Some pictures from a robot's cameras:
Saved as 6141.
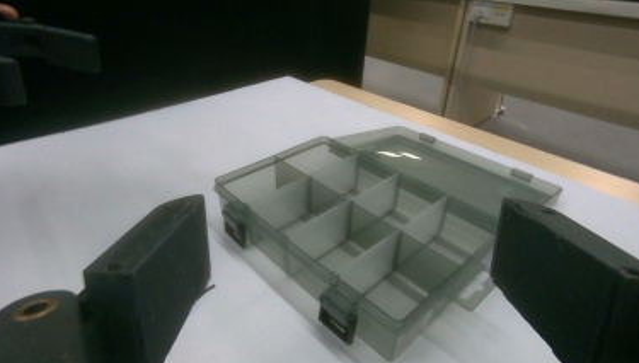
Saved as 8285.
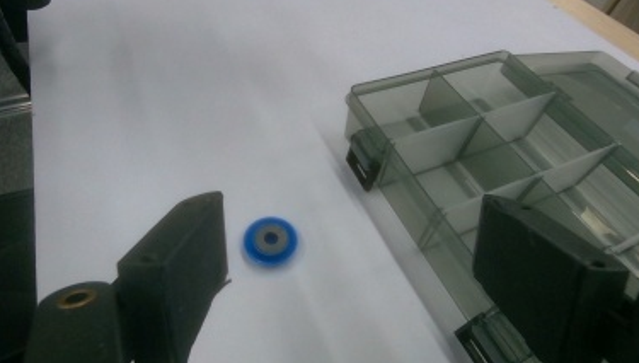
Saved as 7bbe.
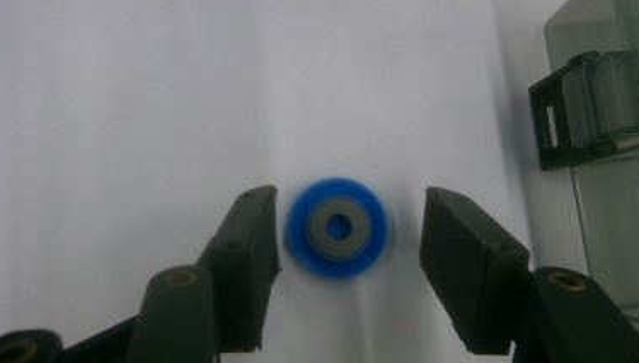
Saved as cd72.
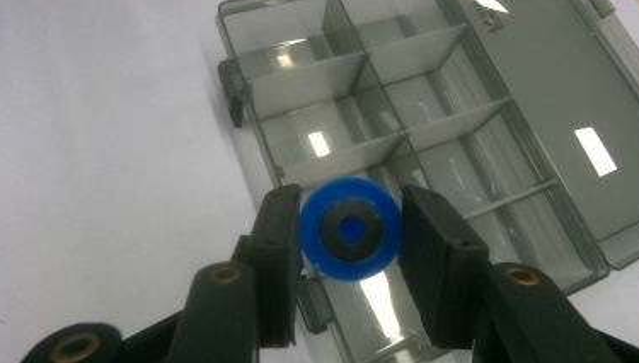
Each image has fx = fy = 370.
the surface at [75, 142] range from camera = 201 mm
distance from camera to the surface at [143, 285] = 182 mm
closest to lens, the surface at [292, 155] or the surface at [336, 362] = the surface at [336, 362]
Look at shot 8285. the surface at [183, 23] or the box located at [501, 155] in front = the box located at [501, 155]
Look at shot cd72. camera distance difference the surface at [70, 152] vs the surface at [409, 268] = 114 mm
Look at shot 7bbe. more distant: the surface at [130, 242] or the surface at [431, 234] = the surface at [130, 242]
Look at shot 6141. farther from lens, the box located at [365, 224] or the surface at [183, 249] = the box located at [365, 224]
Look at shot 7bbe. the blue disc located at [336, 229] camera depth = 109 mm
